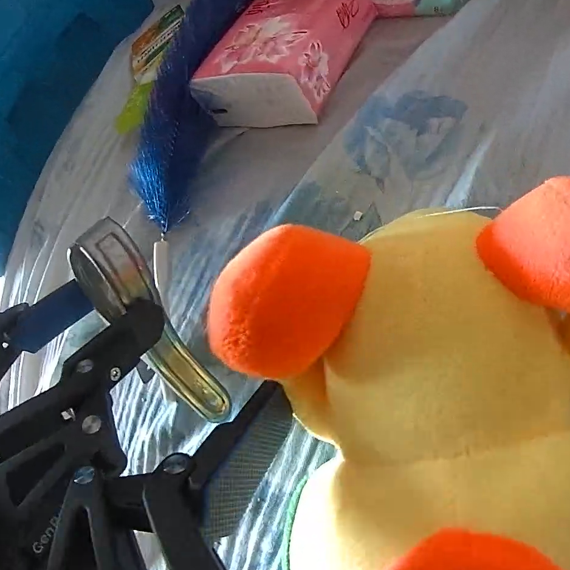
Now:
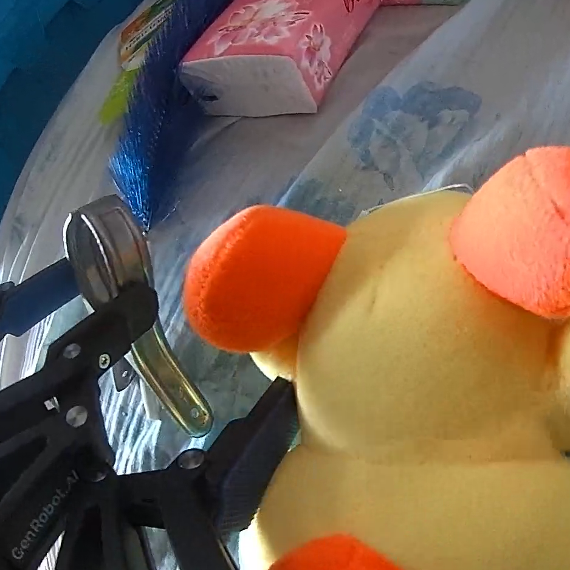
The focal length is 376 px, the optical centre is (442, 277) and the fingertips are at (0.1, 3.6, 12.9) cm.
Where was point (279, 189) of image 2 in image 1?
[285, 193]
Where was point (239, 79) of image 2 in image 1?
[245, 95]
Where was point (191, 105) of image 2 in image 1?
[202, 117]
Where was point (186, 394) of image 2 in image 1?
[201, 381]
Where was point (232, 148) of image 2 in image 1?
[241, 156]
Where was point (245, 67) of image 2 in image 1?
[250, 83]
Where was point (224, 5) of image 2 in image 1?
[229, 23]
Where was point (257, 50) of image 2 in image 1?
[260, 68]
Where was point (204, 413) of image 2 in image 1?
[221, 398]
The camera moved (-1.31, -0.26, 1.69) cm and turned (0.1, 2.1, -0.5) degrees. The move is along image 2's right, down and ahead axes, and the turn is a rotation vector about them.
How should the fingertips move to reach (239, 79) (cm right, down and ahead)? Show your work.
Same point in image 1: (245, 95)
Lens distortion: too large to triangulate
Estimated depth ≈ 16.1 cm
Right of the camera ≈ -11.0 cm
Down from the camera ≈ -10.7 cm
Offset = (right, down, depth) - fingertips = (-11.0, -10.7, 16.1) - (0.1, 3.6, 12.9) = (-11.1, -14.3, 3.2) cm
Between the fingers? no
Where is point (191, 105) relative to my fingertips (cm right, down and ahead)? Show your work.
Same point in image 1: (202, 117)
Lens distortion: too large to triangulate
Estimated depth ≈ 17.1 cm
Right of the camera ≈ -15.1 cm
Down from the camera ≈ -10.4 cm
Offset = (right, down, depth) - fingertips = (-15.1, -10.4, 17.1) - (0.1, 3.6, 12.9) = (-15.2, -14.0, 4.2) cm
Between the fingers? no
